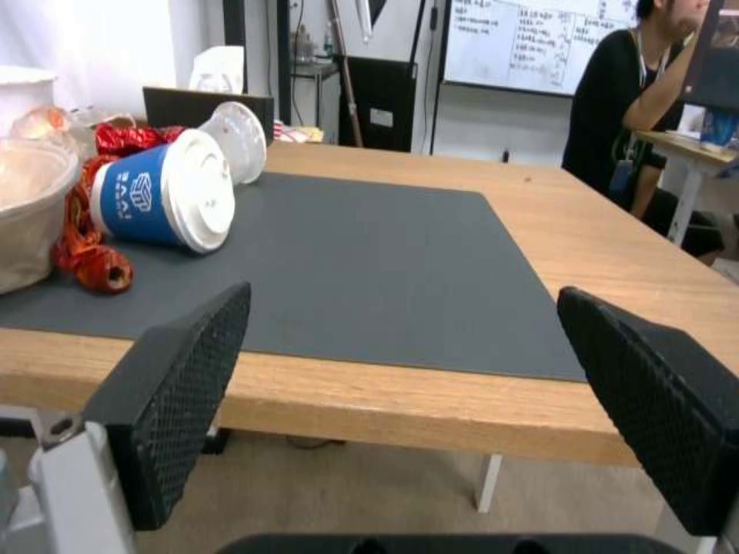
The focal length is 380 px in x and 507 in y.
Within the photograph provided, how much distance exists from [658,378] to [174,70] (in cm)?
91.8

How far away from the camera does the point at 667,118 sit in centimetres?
141.6

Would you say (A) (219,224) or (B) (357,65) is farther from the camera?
(B) (357,65)

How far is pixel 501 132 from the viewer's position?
9.284ft

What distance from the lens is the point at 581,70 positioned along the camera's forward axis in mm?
2400

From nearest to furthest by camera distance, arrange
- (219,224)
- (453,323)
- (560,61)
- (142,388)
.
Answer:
(142,388) < (453,323) < (219,224) < (560,61)

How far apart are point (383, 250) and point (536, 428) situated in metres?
0.221

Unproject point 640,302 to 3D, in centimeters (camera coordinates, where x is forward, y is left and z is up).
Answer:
(34.9, -25.5, -1.9)

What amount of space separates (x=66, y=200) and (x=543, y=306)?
0.439 meters

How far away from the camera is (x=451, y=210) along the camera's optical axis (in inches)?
20.97

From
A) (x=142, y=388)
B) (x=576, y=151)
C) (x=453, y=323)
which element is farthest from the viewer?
(x=576, y=151)

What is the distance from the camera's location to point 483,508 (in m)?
1.044

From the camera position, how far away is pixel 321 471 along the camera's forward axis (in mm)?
1114

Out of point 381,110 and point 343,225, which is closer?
point 343,225

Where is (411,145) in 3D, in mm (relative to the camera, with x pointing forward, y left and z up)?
(2808, -304, 742)

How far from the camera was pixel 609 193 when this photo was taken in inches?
65.77

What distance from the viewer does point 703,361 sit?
80 millimetres

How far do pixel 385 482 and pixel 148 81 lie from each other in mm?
976

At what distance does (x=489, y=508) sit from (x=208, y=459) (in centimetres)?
82.9

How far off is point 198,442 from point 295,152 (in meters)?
0.709

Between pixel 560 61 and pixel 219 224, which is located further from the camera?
pixel 560 61

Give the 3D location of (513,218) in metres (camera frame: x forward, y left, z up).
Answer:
(0.520, -0.198, 0.060)

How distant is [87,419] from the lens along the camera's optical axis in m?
0.065
